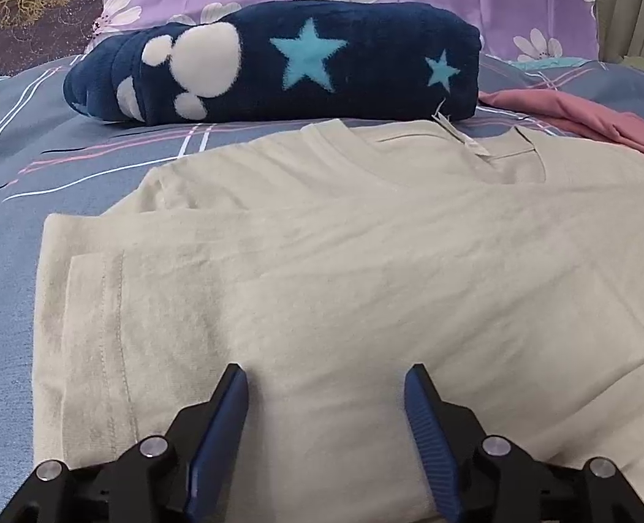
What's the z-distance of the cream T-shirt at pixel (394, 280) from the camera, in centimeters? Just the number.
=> 13.9
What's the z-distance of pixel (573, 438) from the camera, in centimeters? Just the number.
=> 9.4
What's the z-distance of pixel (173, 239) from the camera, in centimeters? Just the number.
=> 14.9
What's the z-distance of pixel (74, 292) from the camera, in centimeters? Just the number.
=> 12.0
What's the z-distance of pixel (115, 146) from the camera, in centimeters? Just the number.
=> 24.3
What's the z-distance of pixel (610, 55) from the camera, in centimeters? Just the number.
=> 93.8
